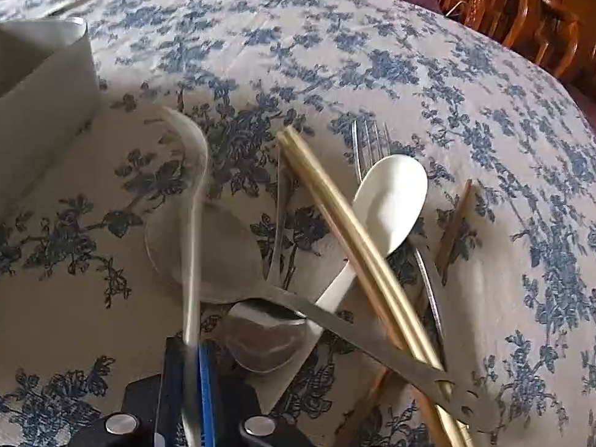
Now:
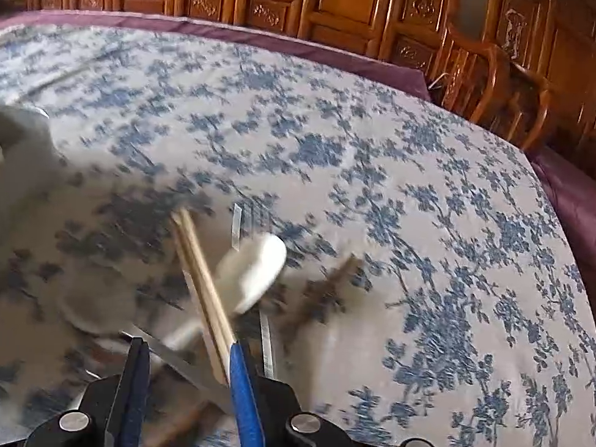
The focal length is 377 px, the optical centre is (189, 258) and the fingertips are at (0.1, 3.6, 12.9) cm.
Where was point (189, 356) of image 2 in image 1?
[347, 316]
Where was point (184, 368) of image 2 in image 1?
[348, 333]
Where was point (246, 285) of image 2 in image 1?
[388, 219]
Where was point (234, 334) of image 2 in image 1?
[394, 280]
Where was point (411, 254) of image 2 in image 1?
[514, 181]
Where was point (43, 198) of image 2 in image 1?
[84, 129]
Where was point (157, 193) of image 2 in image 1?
[237, 112]
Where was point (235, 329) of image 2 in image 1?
[393, 274]
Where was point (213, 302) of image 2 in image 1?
[363, 242]
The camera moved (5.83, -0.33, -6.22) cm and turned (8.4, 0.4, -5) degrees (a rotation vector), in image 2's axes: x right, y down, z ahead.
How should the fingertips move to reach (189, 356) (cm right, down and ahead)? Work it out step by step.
Same point in image 1: (347, 316)
Lens distortion: large, but it mostly cancels out here
Without the rotation = (347, 316) rotated by (-8.4, -0.4, 5) degrees = (341, 388)
Disparity in x = 341 − 189 = 152 px
Pixels from centre = 341 − 189 = 152 px
Depth = (focal length × move right − pixels from centre × move ahead) ÷ disparity = (377 × 5.83 − 152 × (-6.22)) ÷ 152 = (2197.91 − (-945.44)) ÷ 152 = 3143.35 ÷ 152 = 20.7 cm
Right of the camera = (x − centre x) × depth ÷ focal length = (189 − 189) × 20.7 ÷ 377 = 0.0 cm
Down from the camera = (y − centre y) × depth ÷ focal length = (356 − 258) × 20.7 ÷ 377 = 5.4 cm
From the fingertips = (right, down, depth) − fingertips = (0.0, 5.4, 20.7) − (0.1, 3.6, 12.9) = (-0.1, 1.8, 7.8) cm
Between the fingers? no
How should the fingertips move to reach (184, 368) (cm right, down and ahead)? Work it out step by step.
Same point in image 1: (348, 333)
Lens distortion: large, but it mostly cancels out here
Without the rotation = (348, 333) rotated by (-8.4, -0.4, 5) degrees = (342, 407)
Disparity in x = 342 − 184 = 158 px
Pixels from centre = 342 − 189 = 153 px
Depth = (focal length × move right − pixels from centre × move ahead) ÷ disparity = (377 × 5.83 − 153 × (-6.22)) ÷ 158 = (2197.91 − (-951.66)) ÷ 158 = 3149.57 ÷ 158 = 19.9 cm
Right of the camera ≈ -0.3 cm
Down from the camera ≈ 6.0 cm
From the fingertips = (right, down, depth) − fingertips = (-0.3, 6.0, 19.9) − (0.1, 3.6, 12.9) = (-0.4, 2.4, 7.0) cm
Between the fingers? no
